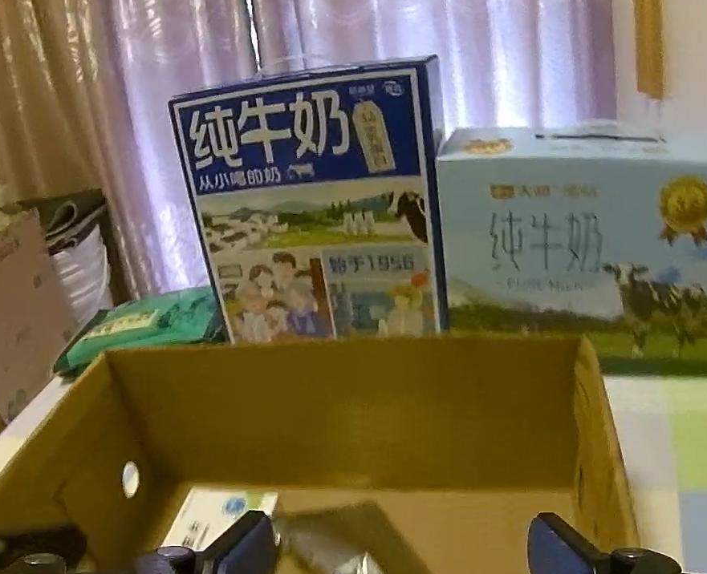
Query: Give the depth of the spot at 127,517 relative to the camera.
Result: Approx. 15.9 in.
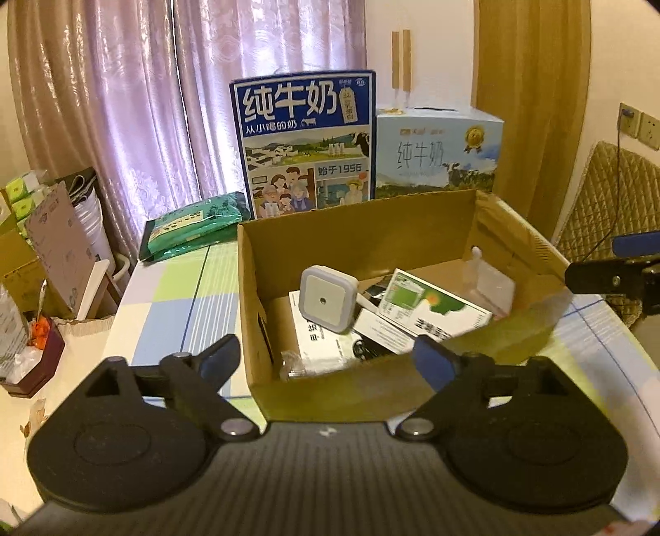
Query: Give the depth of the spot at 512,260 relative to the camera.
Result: Approx. 13.8 in.
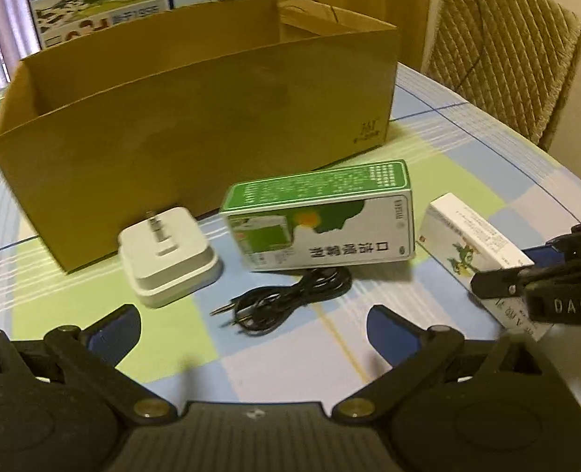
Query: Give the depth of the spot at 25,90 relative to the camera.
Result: Approx. 9.5 in.
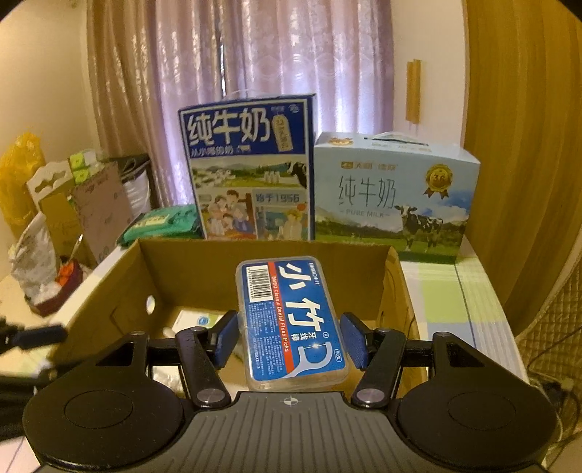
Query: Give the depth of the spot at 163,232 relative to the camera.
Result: Approx. 20.7 in.
